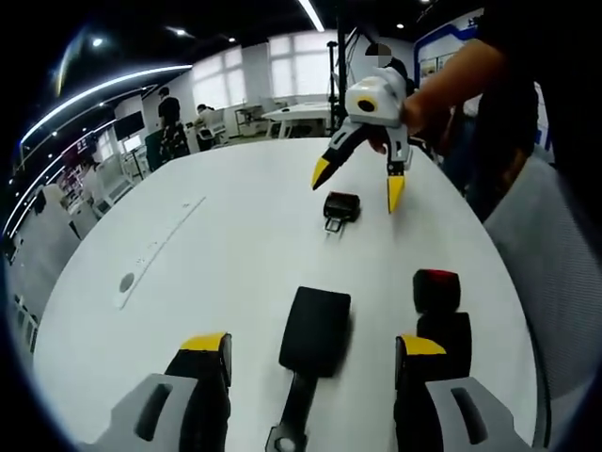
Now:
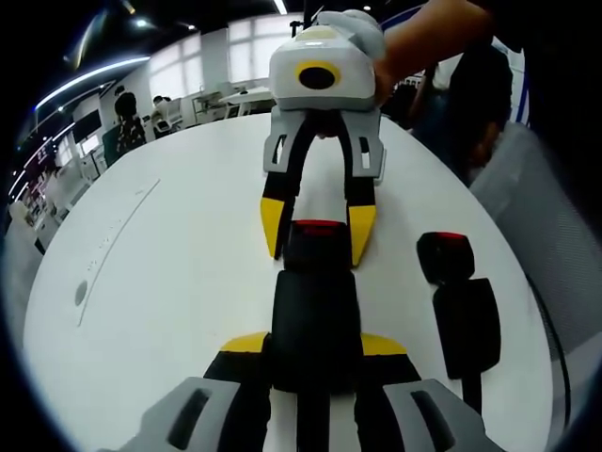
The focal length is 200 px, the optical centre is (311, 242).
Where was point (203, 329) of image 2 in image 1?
[237, 324]
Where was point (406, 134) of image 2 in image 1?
[433, 164]
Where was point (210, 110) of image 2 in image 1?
[252, 123]
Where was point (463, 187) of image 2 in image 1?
[477, 221]
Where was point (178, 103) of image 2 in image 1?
[221, 113]
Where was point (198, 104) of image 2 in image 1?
[240, 115]
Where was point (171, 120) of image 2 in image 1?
[214, 129]
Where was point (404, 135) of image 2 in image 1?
[432, 164]
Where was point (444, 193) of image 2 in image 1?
[456, 229]
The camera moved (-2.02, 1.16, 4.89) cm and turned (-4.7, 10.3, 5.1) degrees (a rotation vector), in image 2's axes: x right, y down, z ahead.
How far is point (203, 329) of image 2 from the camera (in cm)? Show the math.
In image 1: (237, 324)
Lens distortion: too large to triangulate
Estimated depth ≈ 12.6 cm
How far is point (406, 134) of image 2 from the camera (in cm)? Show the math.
In image 1: (433, 164)
Lens distortion: too large to triangulate
Estimated depth ≈ 44.5 cm
